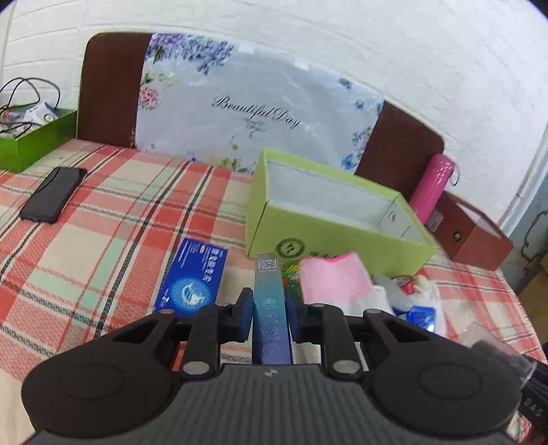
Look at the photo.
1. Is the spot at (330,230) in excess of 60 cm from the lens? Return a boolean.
False
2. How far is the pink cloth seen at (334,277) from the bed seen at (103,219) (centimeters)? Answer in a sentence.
The pink cloth seen at (334,277) and the bed seen at (103,219) are 30.1 cm apart.
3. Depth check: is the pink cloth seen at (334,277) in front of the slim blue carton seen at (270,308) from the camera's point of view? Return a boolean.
False
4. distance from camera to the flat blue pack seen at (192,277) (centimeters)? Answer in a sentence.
Along the camera's viewing axis, the flat blue pack seen at (192,277) is 25.4 cm out.
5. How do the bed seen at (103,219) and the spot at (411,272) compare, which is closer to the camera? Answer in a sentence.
Of the bed seen at (103,219) and the spot at (411,272), the lower depth value goes to the bed seen at (103,219).
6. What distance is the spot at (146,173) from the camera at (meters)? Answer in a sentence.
The camera is separated from the spot at (146,173) by 0.406 m.
